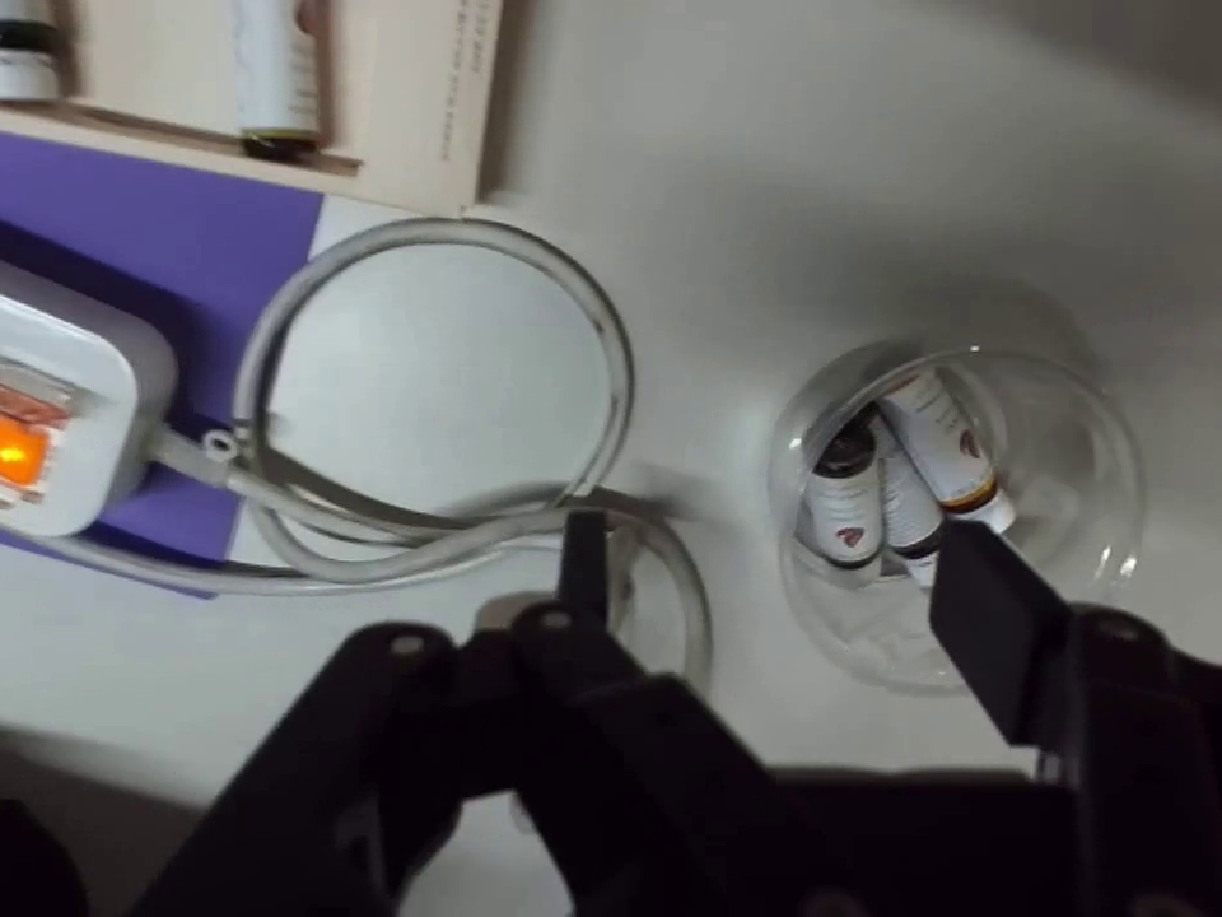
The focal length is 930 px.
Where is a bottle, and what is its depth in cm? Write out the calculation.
Pixel: (278, 74)
Opposite edges: (237, 80), (318, 80)
Size in pixels = 318 - 237 = 81 px
Real size ≈ 2.4 cm
Depth = focal length × real size / size in pixels = 930 × 2.4 / 81 = 27.6 cm
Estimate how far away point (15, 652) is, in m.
0.369
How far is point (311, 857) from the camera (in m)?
0.082
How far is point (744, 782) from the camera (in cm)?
8.6
